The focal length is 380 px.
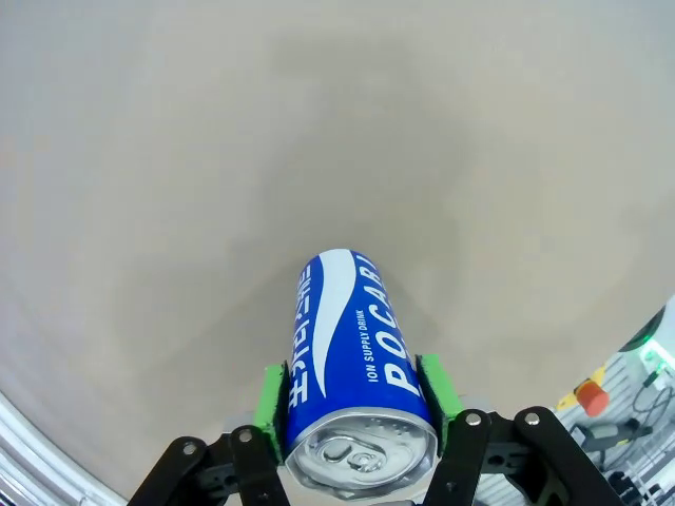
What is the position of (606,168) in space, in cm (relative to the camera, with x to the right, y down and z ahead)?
(20.2, -8.1, 23.9)

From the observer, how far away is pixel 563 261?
26.4cm

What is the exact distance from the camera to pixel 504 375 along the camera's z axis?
0.30m

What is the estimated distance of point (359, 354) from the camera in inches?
5.01

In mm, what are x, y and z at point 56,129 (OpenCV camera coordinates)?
(-197, -98, 194)

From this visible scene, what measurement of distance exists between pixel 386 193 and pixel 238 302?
0.12 m

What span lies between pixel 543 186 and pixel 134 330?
0.32 meters

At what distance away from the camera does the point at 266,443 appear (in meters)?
0.10

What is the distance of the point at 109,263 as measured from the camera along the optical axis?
0.760ft

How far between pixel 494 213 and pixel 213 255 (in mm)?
190

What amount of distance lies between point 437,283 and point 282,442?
0.18m

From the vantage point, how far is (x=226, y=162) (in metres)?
0.22

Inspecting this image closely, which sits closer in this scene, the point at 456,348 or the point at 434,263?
the point at 434,263

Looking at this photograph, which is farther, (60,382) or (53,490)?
(53,490)

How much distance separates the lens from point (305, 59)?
0.20 metres

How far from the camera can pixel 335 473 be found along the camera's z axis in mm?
114

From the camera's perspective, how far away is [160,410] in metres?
0.28

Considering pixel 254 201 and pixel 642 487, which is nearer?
pixel 254 201

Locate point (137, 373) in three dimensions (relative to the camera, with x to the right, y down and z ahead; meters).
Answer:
(-0.165, 0.080, 0.265)

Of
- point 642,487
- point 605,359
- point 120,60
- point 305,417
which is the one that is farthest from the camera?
point 642,487

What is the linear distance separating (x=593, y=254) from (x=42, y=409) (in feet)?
1.70

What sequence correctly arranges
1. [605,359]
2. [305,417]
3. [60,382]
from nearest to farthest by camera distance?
[305,417] → [60,382] → [605,359]

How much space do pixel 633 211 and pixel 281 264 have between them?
28.8 centimetres
